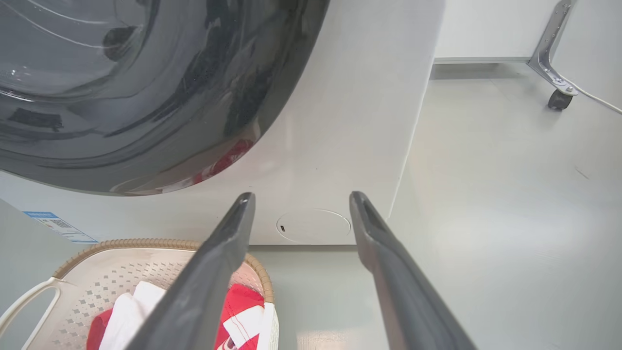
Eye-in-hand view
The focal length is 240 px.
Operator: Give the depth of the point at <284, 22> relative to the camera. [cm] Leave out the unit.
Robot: 13.5
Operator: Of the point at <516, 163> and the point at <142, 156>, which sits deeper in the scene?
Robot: point at <516, 163>
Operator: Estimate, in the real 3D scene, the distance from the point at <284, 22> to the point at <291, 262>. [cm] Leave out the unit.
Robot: 35.5
